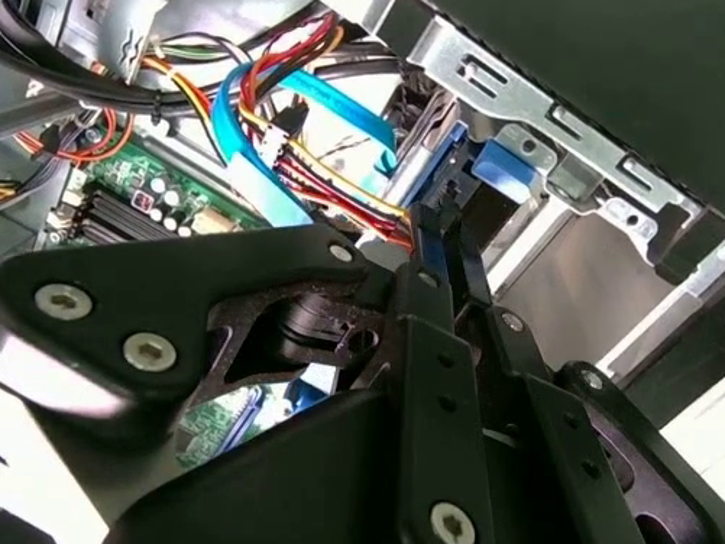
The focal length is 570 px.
1. Where along the depth axis is point (625, 434), counting from the camera?
4.1 inches
2. Distance of point (73, 23) from camera < 4 inches? True or false?
false
3. Give the depth of point (243, 495) relative to the camera.
2.6 inches
4. Let me know the depth of point (38, 149).
11.2 inches
5. Find the distance between point (601, 73) and the camera.
4.9 inches
